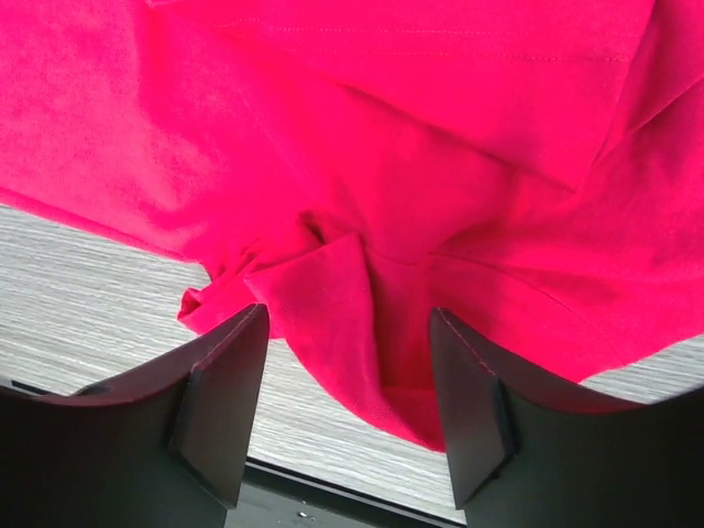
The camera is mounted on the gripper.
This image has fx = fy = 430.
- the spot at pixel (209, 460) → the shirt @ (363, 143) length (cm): 12
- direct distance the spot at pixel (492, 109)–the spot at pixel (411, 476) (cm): 17
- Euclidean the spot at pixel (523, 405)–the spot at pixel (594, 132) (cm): 11
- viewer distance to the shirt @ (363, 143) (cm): 16
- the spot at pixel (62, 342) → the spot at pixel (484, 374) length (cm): 27
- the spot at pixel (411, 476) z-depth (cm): 21
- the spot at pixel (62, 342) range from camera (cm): 26
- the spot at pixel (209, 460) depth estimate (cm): 9
